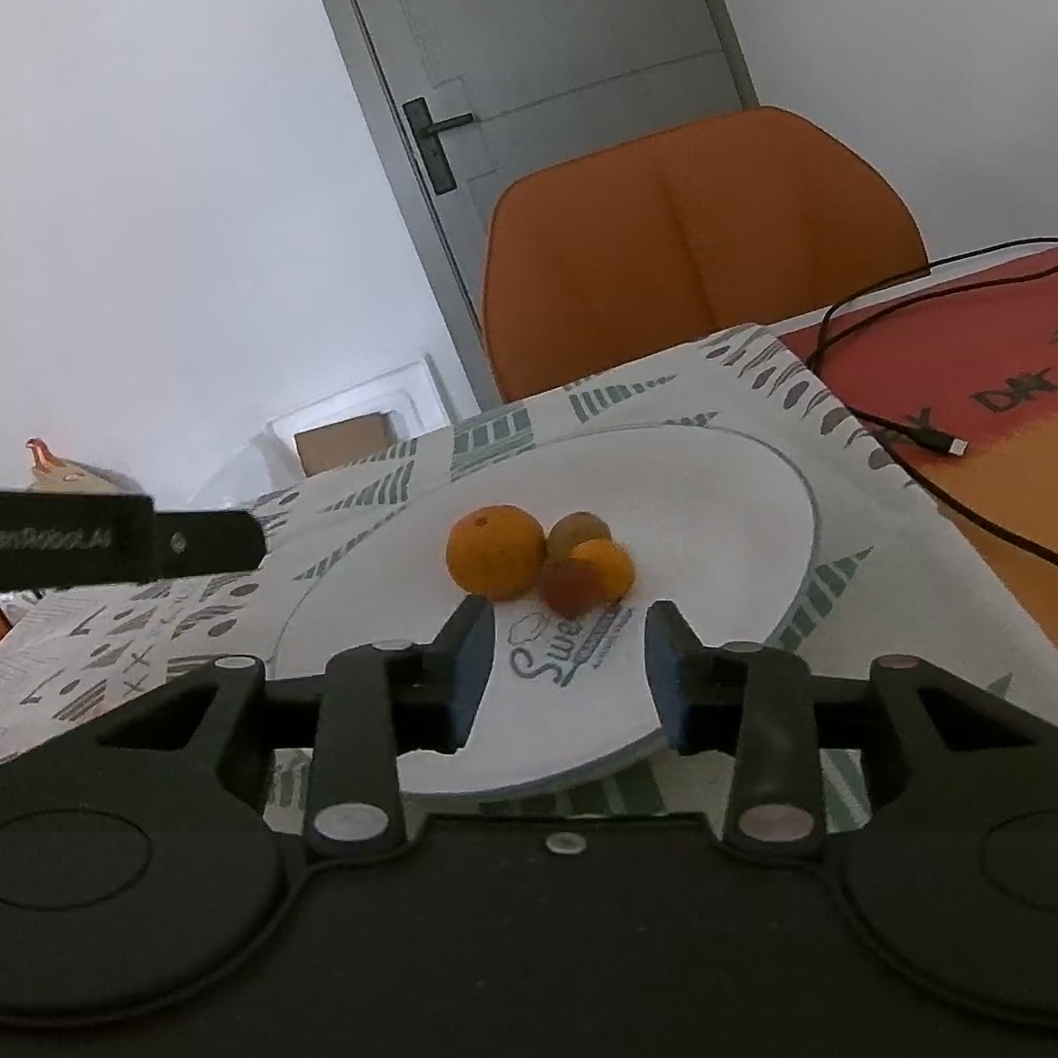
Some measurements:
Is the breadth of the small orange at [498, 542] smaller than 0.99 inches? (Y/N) N
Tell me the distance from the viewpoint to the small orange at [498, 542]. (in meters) Looks like 0.299 meters.
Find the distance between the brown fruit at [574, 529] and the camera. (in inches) Estimated at 11.8 inches.
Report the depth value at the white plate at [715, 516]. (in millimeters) It's roughly 284 millimeters from the lens.
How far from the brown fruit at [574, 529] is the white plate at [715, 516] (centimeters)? Looks like 5.8 centimeters.
